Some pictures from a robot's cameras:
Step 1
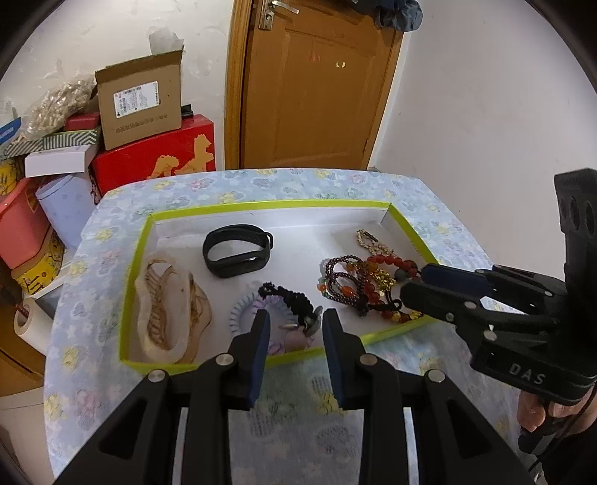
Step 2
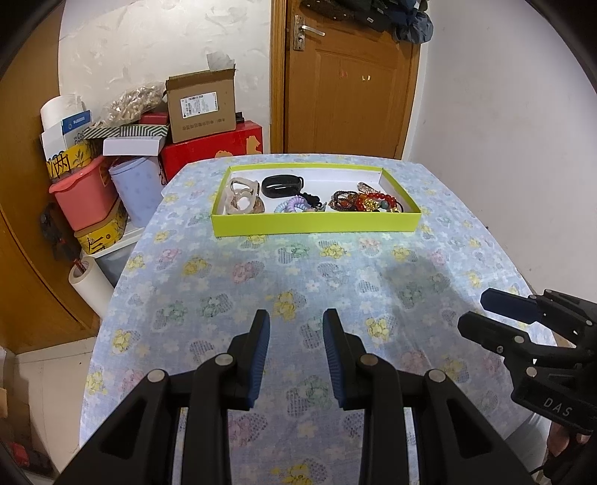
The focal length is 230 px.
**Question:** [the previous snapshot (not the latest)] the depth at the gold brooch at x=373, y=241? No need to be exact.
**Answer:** 25 cm

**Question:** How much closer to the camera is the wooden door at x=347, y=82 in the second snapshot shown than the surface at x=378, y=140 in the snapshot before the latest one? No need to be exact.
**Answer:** 38 cm

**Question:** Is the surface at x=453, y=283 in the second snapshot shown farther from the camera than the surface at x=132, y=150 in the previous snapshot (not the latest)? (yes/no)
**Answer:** No

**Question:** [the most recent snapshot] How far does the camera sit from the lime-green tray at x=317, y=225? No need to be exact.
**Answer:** 28 cm

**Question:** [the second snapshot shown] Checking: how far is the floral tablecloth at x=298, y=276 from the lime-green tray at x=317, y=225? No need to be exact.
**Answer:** 8 cm

